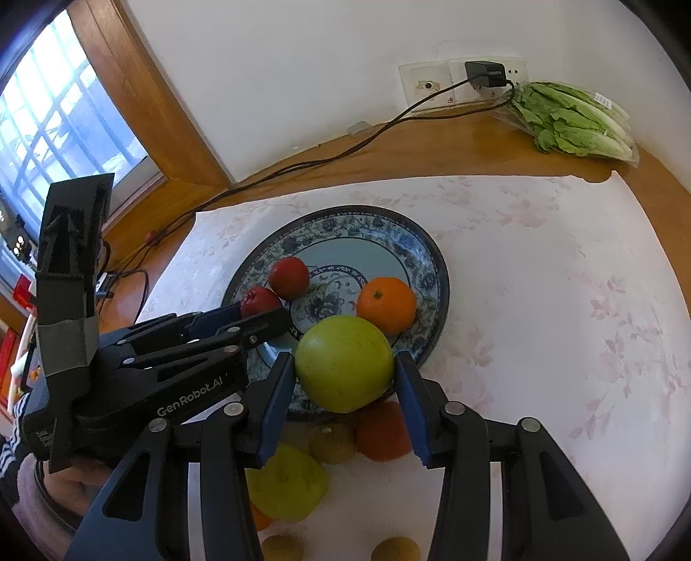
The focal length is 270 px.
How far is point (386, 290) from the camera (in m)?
0.148
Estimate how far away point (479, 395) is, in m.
0.129
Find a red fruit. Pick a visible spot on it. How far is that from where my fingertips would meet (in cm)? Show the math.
Where the fingertips would meet: pixel (348, 363), depth ~ 12.9 cm
Red fruit: pixel (289, 277), depth ~ 18.6 cm
Ahead = object depth - fingertip depth = 18.6 - 12.9 = 5.7 cm
Right of the fingertips ~ -4.1 cm
Down from the fingertips ~ -4.5 cm
Total distance = sqrt(ahead**2 + right**2 + down**2) = sqrt(5.7**2 + (-4.1)**2 + (-4.5)**2) = 8.3 cm
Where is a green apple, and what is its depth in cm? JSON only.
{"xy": [344, 359], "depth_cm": 10.2}
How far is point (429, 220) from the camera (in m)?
0.216
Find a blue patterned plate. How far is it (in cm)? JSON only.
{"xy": [353, 244], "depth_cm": 21.7}
